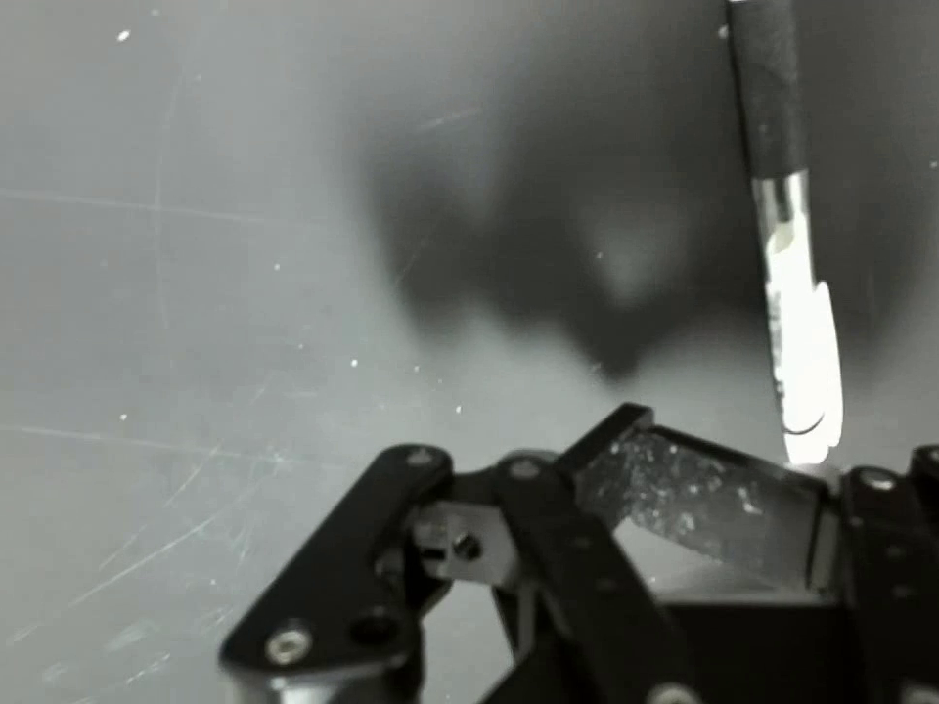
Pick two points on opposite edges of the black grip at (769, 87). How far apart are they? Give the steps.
True size ≈ 1.3 cm
Edge pixels: (737, 90), (799, 85)
Size in pixels = √((799 − 737)² + (90 − 85)²) = 62 px
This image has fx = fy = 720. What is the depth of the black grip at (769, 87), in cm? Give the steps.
Distance from the camera = focal length × true size / size in pixels = 720 × 1.3 / 62 = 15.1 cm
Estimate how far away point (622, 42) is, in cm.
14.5
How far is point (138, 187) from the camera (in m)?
0.161
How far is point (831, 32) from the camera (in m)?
0.143
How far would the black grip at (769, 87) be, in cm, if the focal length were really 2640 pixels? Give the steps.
Distance from the camera = focal length × true size / size in pixels = 2640 × 1.3 / 62 = 55.4 cm
